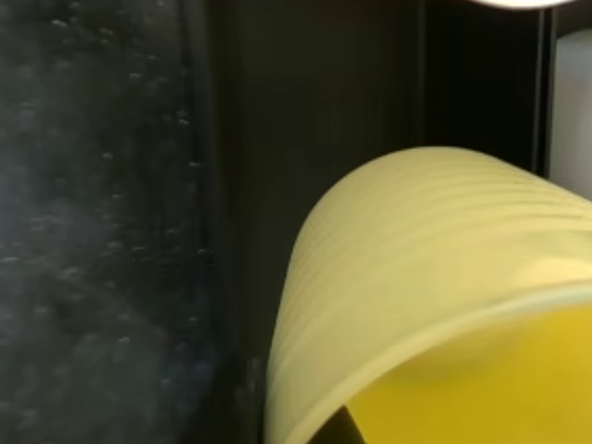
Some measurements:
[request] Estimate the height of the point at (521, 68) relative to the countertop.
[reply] It's 43 mm up.
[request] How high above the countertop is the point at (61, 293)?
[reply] Its height is 0 mm.
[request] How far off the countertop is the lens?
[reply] The camera is at 184 mm.
